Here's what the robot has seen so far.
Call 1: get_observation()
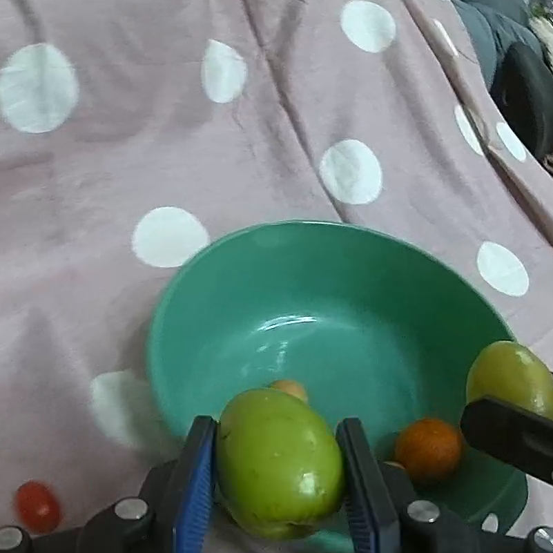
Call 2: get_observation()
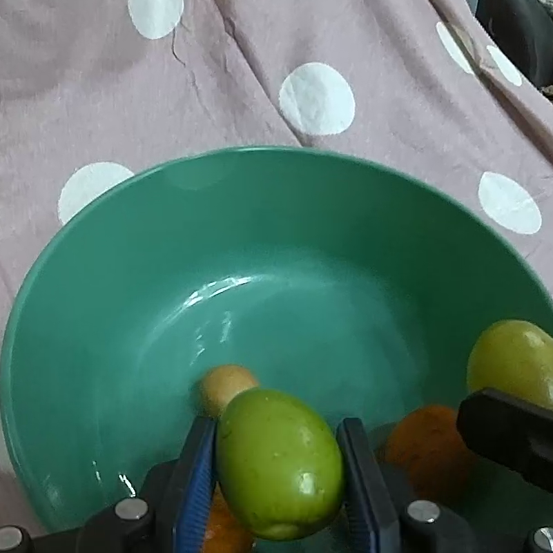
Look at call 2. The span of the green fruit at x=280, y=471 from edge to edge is 0.031m.
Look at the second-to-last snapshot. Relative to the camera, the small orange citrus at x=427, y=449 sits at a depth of 0.221m.
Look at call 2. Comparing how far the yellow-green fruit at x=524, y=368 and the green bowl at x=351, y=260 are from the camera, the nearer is the yellow-green fruit.
